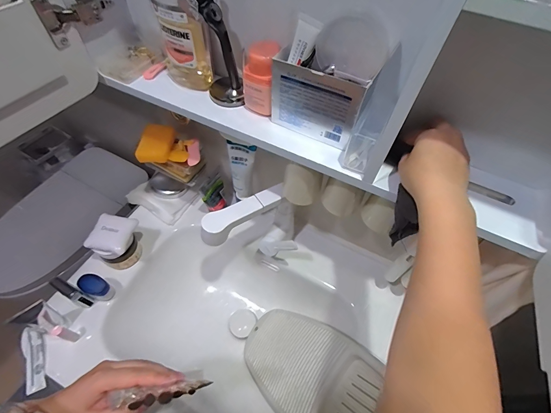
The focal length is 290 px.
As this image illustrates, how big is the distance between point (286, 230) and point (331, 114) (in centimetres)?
32.6

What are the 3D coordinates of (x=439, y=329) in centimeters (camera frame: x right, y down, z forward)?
(12.6, 9.4, 22.8)

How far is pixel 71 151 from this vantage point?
143.6 centimetres

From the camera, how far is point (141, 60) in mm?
467

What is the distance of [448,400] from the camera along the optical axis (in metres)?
0.206

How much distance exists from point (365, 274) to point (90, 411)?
519 mm

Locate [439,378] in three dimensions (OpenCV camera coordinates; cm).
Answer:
(11.7, 12.3, 21.3)

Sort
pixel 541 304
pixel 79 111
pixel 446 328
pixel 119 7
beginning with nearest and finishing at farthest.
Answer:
pixel 446 328
pixel 541 304
pixel 119 7
pixel 79 111

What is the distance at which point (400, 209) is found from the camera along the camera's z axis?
36.5 cm

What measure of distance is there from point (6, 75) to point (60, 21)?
0.115 meters

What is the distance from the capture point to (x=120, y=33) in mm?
472

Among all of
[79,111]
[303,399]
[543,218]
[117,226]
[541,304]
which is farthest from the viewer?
[79,111]

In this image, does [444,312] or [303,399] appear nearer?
[444,312]

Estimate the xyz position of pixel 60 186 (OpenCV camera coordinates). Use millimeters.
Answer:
(-941, -89, 1286)

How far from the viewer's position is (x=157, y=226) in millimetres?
719

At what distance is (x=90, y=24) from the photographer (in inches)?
16.37

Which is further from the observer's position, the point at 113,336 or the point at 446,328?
the point at 113,336

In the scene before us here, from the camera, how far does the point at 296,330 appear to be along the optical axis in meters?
0.640

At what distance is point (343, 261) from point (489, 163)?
0.371 meters

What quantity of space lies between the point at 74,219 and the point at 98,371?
3.879ft

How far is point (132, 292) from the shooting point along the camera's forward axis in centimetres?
65.3

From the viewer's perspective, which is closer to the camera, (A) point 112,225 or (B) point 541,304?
(B) point 541,304

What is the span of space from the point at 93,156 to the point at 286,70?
4.581 ft
